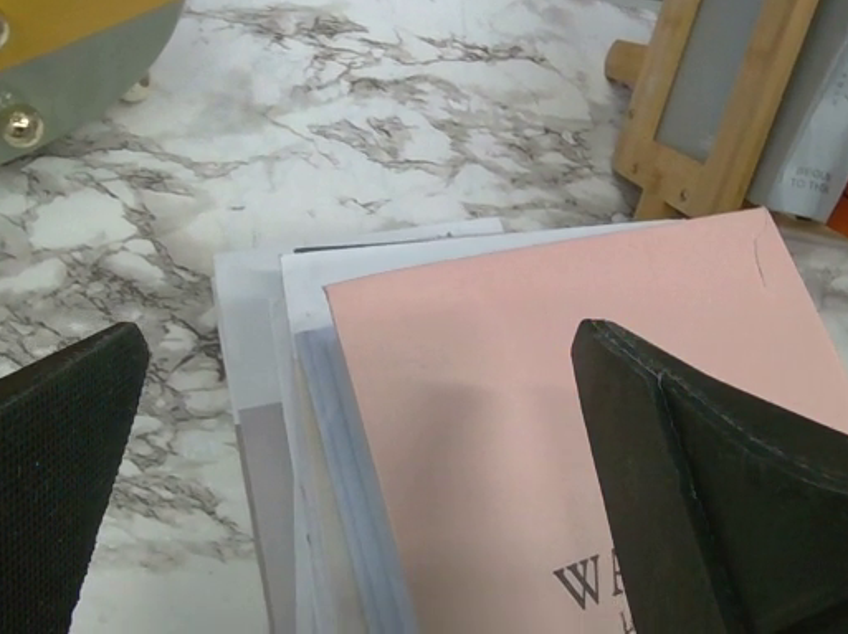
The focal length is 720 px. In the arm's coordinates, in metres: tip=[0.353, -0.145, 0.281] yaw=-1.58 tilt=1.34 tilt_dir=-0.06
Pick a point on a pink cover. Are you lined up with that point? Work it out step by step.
Pink cover: at (513, 378)
Where the gripper would land, going straight down: (314, 407)
Offset right in the picture ~ 0.049 m
Offset up in the picture ~ 0.003 m
Picture right, in the arm's axes = (cos(yaw), sin(yaw)) = (cos(-1.58), sin(-1.58)) = (-0.009, -1.000)
Picture up, in the arm's axes = (-sin(yaw), cos(yaw)) = (1.000, -0.009)
Move = offset right * picture right + offset up * picture up = 0.049 * (-0.009, -1.000) + 0.003 * (1.000, -0.009) = (0.003, -0.049) m
New position = tip + move = (0.353, -0.145) + (0.003, -0.049) = (0.356, -0.194) m
Length of the move = sqrt(0.003**2 + (-0.049)**2) = 0.049 m
Lined up (within 0.02 m)? 0.049 >= 0.02, so no
